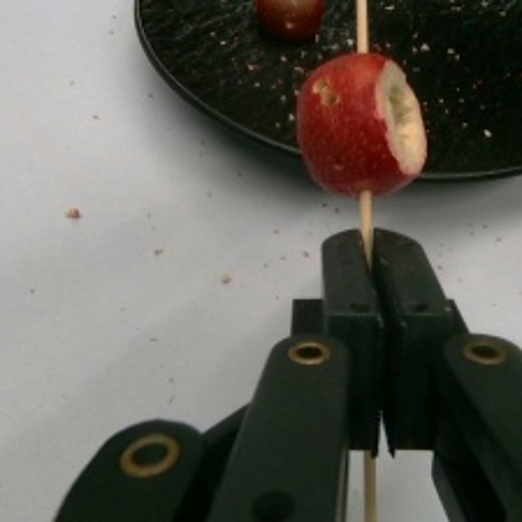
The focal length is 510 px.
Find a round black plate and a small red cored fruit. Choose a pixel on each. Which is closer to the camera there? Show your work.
Round black plate: pixel (497, 35), depth ≈ 23.4 cm
Small red cored fruit: pixel (358, 114), depth ≈ 8.3 cm
Depths: 8.3 < 23.4
Answer: small red cored fruit
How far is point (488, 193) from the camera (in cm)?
18.9
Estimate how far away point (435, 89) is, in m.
0.207
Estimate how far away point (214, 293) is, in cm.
15.3
